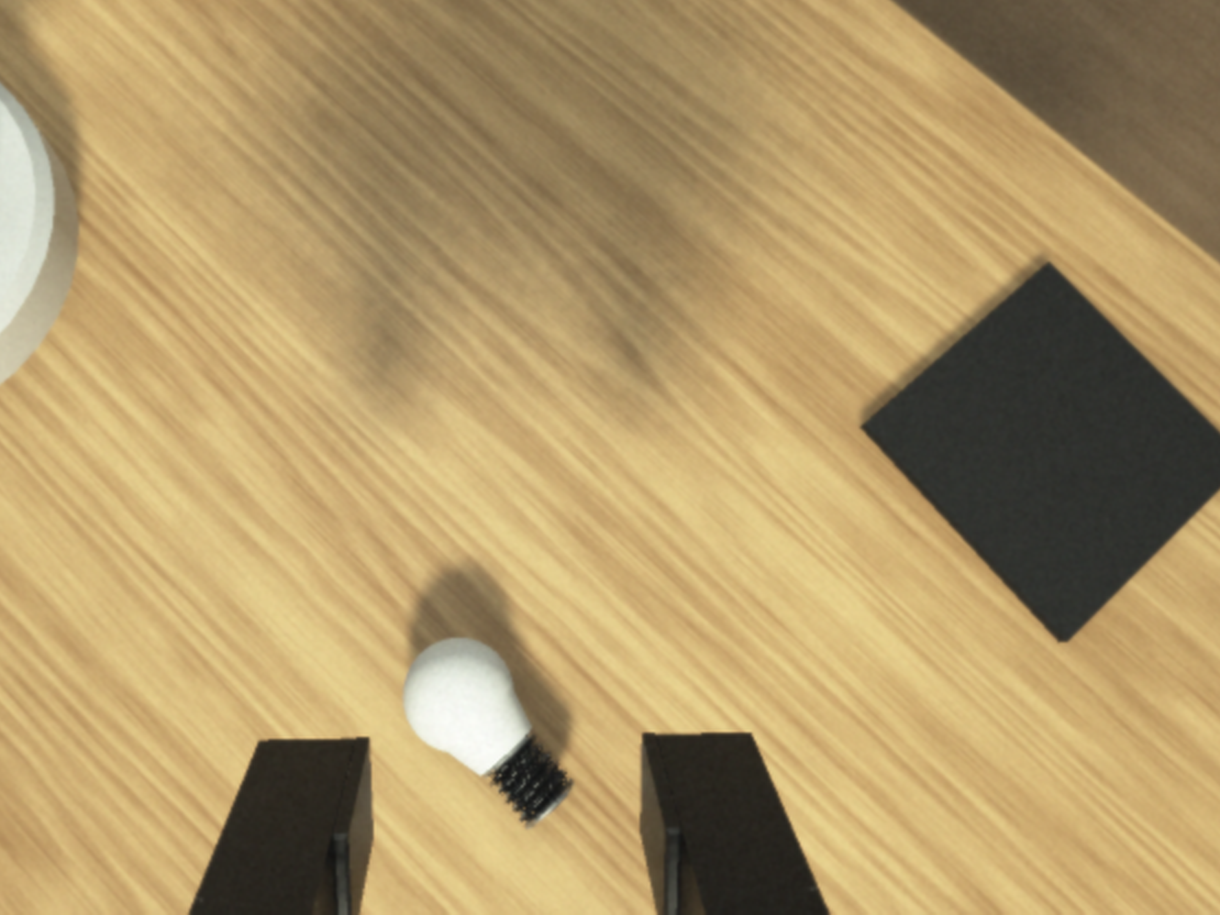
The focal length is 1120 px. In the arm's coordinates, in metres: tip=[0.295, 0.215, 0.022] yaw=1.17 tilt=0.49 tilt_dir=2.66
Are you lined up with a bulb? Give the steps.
Bulb: pixel (482, 724)
Spot straight below the gripper: (492, 763)
Gap right in the picture ≈ -0.002 m
Gap up in the picture ≈ 0.007 m
Picture right, in the arm's axes = (cos(yaw), sin(yaw)) = (cos(1.17), sin(1.17)) = (0.390, 0.921)
Picture up, in the arm's axes = (-sin(yaw), cos(yaw)) = (-0.921, 0.390)
Move = gap right × picture right + gap up × picture up = -0.002 × (0.390, 0.921) + 0.007 × (-0.921, 0.390) = (-0.007, 0.001) m
Goal = tip + move = (0.295, 0.215) + (-0.007, 0.001) = (0.288, 0.216) m
Length of the move = √((-0.007)² + 0.001²) = 0.007 m
Lined up (within 0.02 m)? 0.007 < 0.02, so yes
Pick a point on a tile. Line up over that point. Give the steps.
Tile: pixel (1054, 449)
Spot straight below the gripper: (492, 763)
Gap right in the picture ≈ 0.130 m
Gap up in the picture ≈ 0.065 m
Picture right, in the arm's axes = (cos(yaw), sin(yaw)) = (cos(1.17), sin(1.17)) = (0.390, 0.921)
Picture up, in the arm's axes = (-sin(yaw), cos(yaw)) = (-0.921, 0.390)
Move = gap right × picture right + gap up × picture up = 0.130 × (0.390, 0.921) + 0.065 × (-0.921, 0.390) = (-0.009, 0.145) m
Goal = tip + move = (0.295, 0.215) + (-0.009, 0.145) = (0.286, 0.360) m
Length of the move = √((-0.009)² + 0.145²) = 0.145 m
Lined up before the move (within 0.02 m)? 0.145 ≥ 0.02, so no
